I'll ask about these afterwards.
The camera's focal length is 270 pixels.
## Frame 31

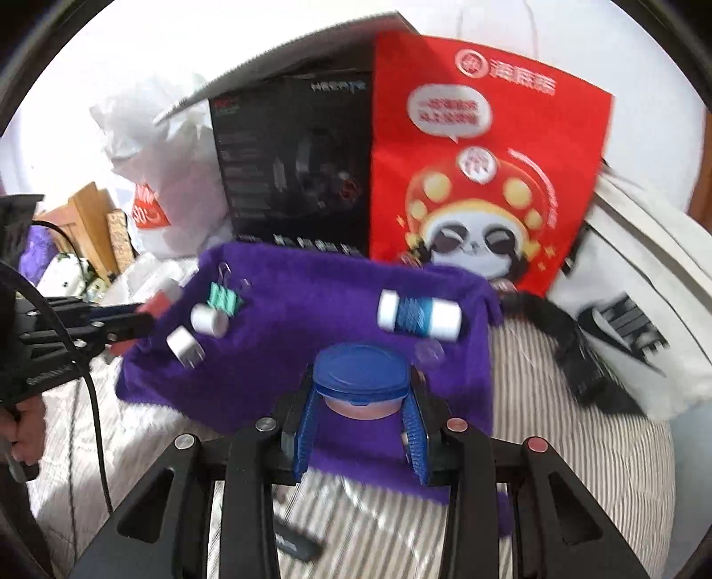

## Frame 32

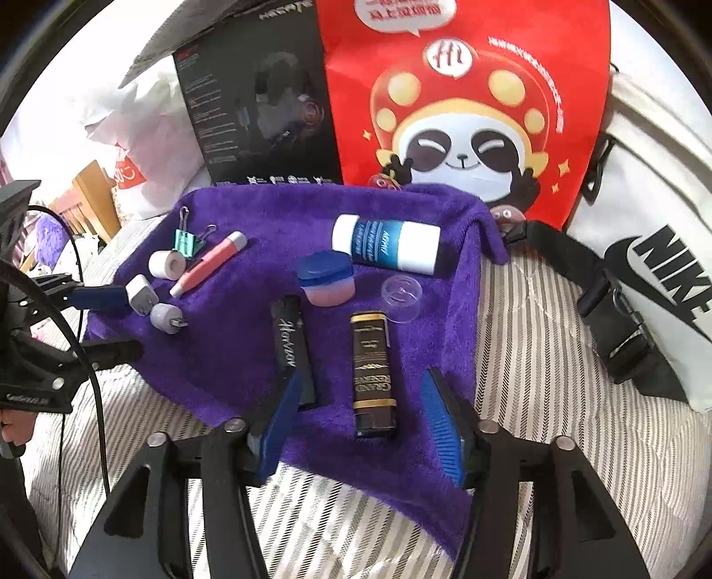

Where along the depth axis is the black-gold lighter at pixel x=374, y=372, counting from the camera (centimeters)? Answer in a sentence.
I'd say 14.8cm.

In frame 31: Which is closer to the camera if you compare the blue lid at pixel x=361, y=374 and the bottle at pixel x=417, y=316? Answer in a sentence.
The nearer one is the blue lid.

